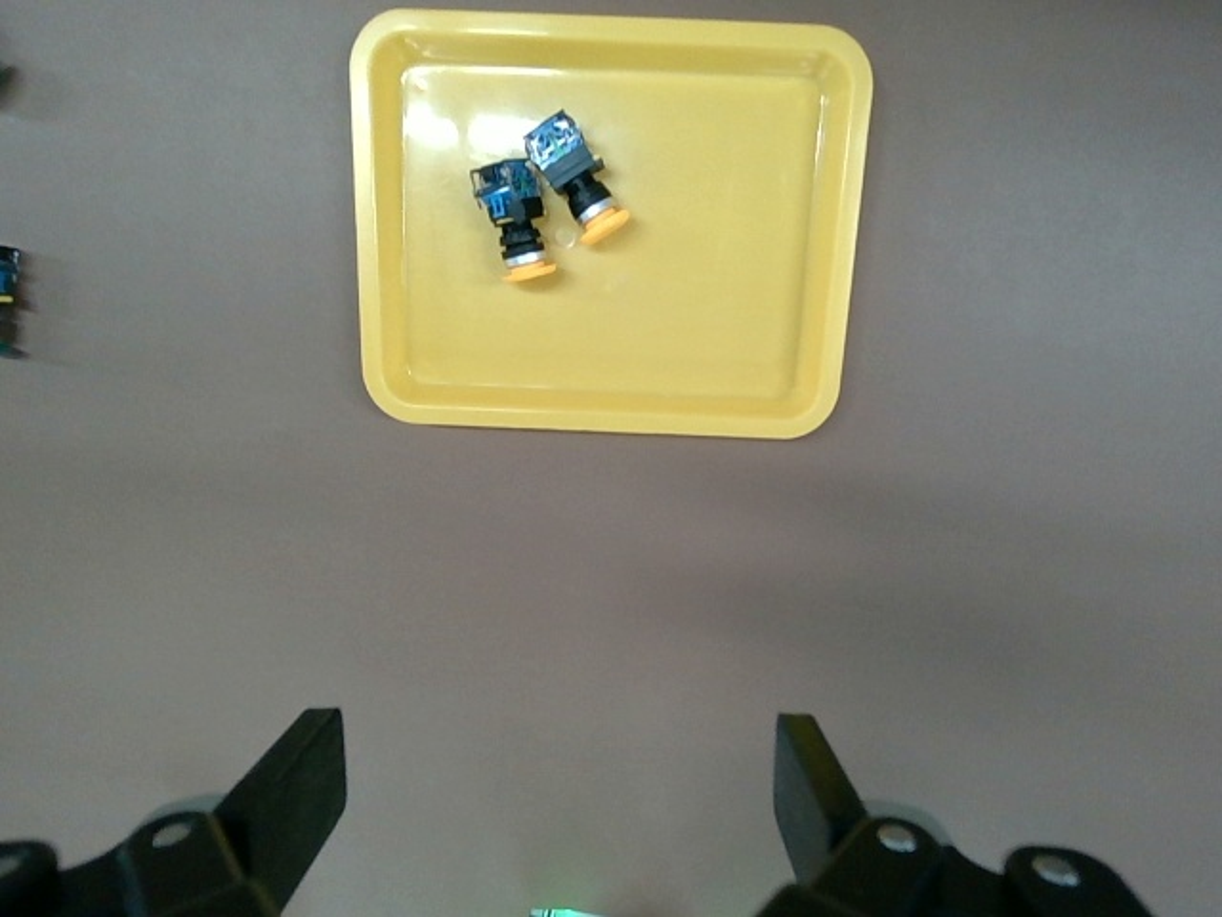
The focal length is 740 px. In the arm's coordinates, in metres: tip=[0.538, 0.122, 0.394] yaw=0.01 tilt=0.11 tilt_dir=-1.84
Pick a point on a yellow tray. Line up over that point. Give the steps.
Yellow tray: at (631, 365)
Where the gripper would land: (610, 432)
Error right in the picture ≈ 0.014 m
Error up in the picture ≈ 0.045 m
Picture right, in the arm's axes = (cos(yaw), sin(yaw)) = (cos(0.01), sin(0.01)) = (1.000, 0.010)
Picture up, in the arm's axes = (-sin(yaw), cos(yaw)) = (-0.010, 1.000)
Move = error right * picture right + error up * picture up = 0.014 * (1.000, 0.010) + 0.045 * (-0.010, 1.000) = (0.014, 0.045) m
Target = tip + move = (0.538, 0.122) + (0.014, 0.045) = (0.552, 0.167) m
Length of the move = sqrt(0.014^2 + 0.045^2) = 0.047 m
Lined up before the move (within 0.02 m)? 0.047 >= 0.02, so no
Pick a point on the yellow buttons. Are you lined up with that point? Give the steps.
Yellow buttons: at (512, 218)
Where the gripper would land: (610, 432)
Error right in the picture ≈ -0.063 m
Error up in the picture ≈ 0.145 m
Picture right, in the arm's axes = (cos(yaw), sin(yaw)) = (cos(0.01), sin(0.01)) = (1.000, 0.010)
Picture up, in the arm's axes = (-sin(yaw), cos(yaw)) = (-0.010, 1.000)
Move = error right * picture right + error up * picture up = -0.063 * (1.000, 0.010) + 0.145 * (-0.010, 1.000) = (-0.064, 0.144) m
Target = tip + move = (0.538, 0.122) + (-0.064, 0.144) = (0.474, 0.266) m
Length of the move = sqrt((-0.064)^2 + 0.144^2) = 0.158 m
Lined up (within 0.02 m)? 0.158 >= 0.02, so no
